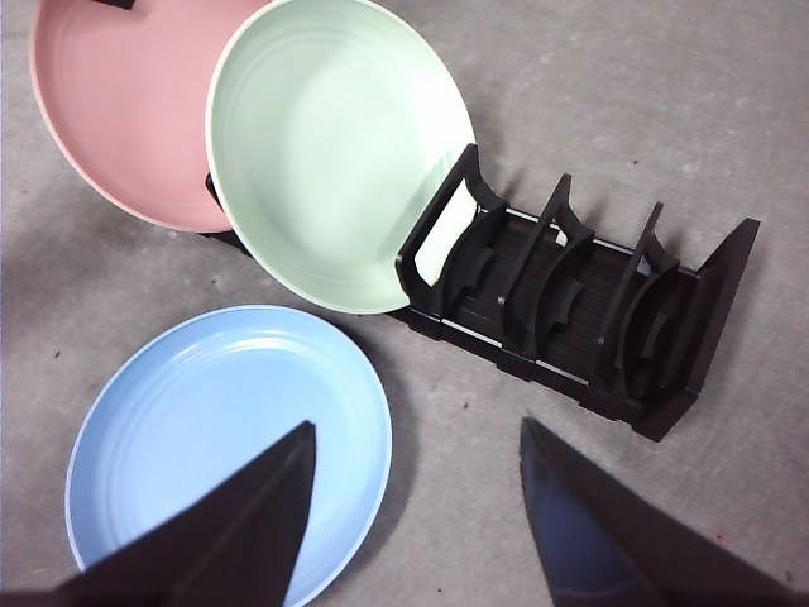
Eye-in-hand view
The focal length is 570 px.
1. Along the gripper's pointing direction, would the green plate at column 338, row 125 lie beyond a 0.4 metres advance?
No
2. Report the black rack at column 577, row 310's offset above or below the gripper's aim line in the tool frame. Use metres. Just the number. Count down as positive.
0.074
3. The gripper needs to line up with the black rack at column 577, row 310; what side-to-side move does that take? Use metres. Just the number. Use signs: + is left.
-0.110
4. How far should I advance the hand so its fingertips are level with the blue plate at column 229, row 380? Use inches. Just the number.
9.5
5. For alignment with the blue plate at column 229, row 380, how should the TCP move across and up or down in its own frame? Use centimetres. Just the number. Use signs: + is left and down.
(12.7, 11.9)
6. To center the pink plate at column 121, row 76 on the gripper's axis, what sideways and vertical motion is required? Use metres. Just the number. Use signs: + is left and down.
(0.201, -0.074)
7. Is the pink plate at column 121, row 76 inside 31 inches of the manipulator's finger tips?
Yes
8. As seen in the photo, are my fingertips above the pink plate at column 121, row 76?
No
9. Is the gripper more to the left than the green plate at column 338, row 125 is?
No
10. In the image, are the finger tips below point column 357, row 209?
Yes
